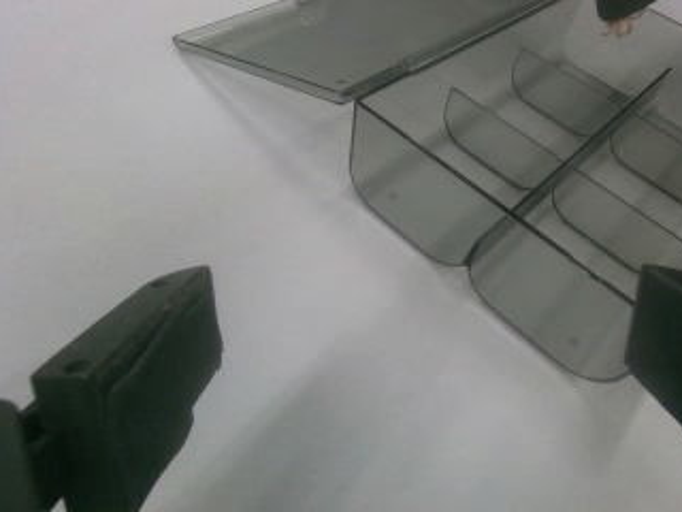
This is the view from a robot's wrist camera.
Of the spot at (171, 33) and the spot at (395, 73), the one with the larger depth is the spot at (171, 33).
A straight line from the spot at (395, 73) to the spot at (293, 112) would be 7 cm long.
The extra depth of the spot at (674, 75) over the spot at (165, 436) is 15 cm.
